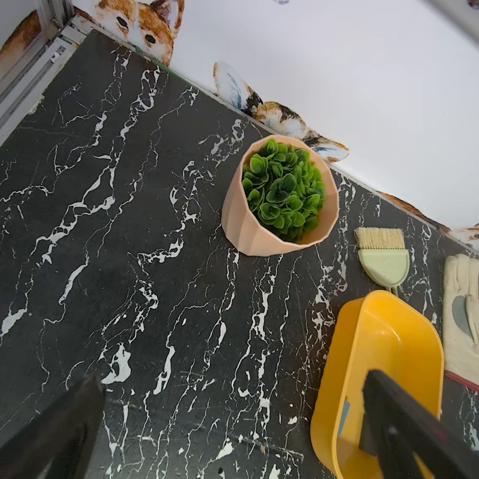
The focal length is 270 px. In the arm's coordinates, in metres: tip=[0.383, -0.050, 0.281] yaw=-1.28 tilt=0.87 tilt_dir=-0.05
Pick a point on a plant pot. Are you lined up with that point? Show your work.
Plant pot: at (248, 235)
Going straight down, the gripper lands at: (156, 349)
Offset right in the image ≈ 0.088 m
Offset up in the image ≈ 0.122 m
Image right, in the arm's axes = (cos(yaw), sin(yaw)) = (cos(-1.28), sin(-1.28)) = (0.287, -0.958)
Image up, in the arm's axes = (-sin(yaw), cos(yaw)) = (0.958, 0.287)
Move = offset right * image right + offset up * image up = 0.088 * (0.287, -0.958) + 0.122 * (0.958, 0.287) = (0.142, -0.049) m
Goal = tip + move = (0.383, -0.050) + (0.142, -0.049) = (0.525, -0.099) m
Distance to move = sqrt(0.142^2 + (-0.049)^2) = 0.150 m
Lined up (within 0.02 m)? 0.150 >= 0.02, so no
